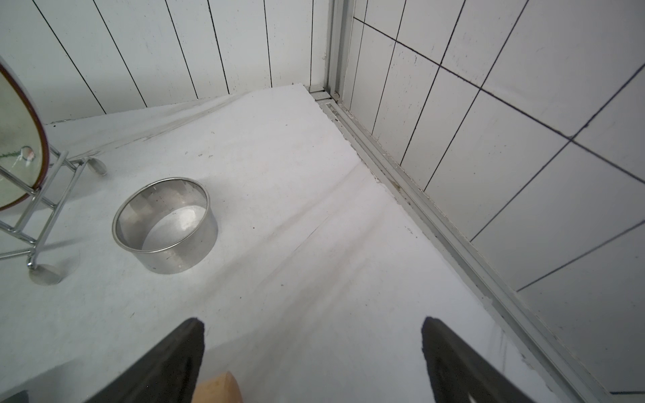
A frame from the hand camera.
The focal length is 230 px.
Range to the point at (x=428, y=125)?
The depth is 29.0 cm.
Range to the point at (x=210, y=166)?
The depth is 27.4 cm.
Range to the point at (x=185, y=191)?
The depth is 21.7 cm.
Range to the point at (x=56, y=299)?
The depth is 17.1 cm.
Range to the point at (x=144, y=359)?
The depth is 7.1 cm.
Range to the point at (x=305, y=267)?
The depth is 19.6 cm.
